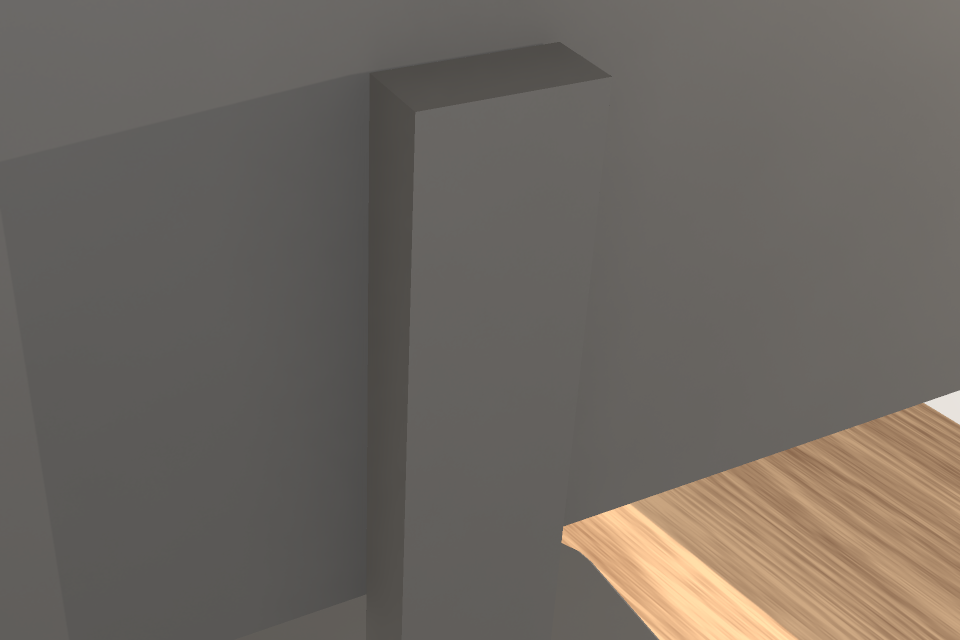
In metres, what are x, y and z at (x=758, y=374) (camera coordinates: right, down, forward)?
(0.097, 0.019, 0.475)

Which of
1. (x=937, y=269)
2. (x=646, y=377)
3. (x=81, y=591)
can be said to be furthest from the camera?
(x=937, y=269)

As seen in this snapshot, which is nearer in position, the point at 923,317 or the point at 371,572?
the point at 371,572

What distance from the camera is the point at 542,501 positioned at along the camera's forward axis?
41.0 centimetres

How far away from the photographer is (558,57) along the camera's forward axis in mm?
349

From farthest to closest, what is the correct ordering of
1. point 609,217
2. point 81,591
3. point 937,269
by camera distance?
1. point 937,269
2. point 609,217
3. point 81,591

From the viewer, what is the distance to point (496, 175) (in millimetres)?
338

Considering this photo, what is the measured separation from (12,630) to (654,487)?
0.218 meters

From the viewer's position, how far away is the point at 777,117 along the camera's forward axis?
1.362 feet

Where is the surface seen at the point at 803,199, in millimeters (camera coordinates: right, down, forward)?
(104, -39, 440)

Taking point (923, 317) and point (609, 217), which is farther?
point (923, 317)

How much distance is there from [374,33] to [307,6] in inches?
0.77

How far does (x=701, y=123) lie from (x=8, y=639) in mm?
243

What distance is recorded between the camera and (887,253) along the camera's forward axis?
476mm

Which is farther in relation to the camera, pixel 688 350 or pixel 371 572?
pixel 688 350

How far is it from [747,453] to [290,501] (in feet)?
0.595

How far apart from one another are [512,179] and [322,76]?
5.3 centimetres

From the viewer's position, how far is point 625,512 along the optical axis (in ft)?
2.064

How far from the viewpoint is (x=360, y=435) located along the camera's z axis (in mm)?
397

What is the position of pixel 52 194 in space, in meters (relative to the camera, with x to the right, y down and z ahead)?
(-0.098, -0.029, 0.312)

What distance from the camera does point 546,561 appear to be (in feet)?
1.396

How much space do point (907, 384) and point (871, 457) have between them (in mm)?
158

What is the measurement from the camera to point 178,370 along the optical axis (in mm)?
353
